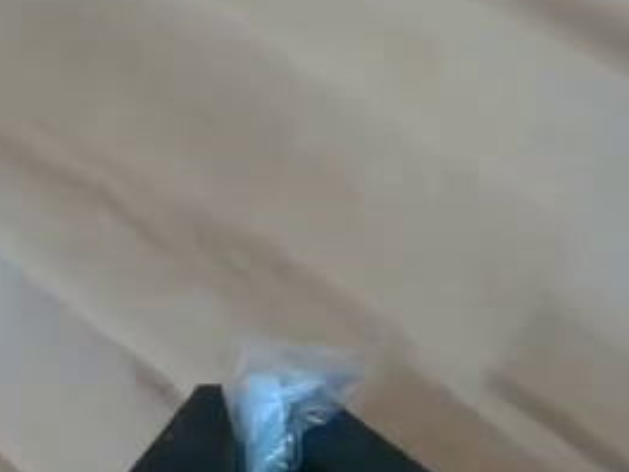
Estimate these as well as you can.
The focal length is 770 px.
what is distance of the spot at x=320, y=53 to the camera
Give it in centimeters. Digits only.
22.1

Please report the distance between the lens and the spot at x=425, y=184. Give it in centimeters. Digits only.
21.1

does the spot at x=596, y=439 exceed 9 cm in distance from the camera
yes

the depth at the spot at x=225, y=380 in centimeters? Digits only.
20.0

What's the distance to the spot at x=246, y=225 from the camera position in centimeters? Digits only.
21.0

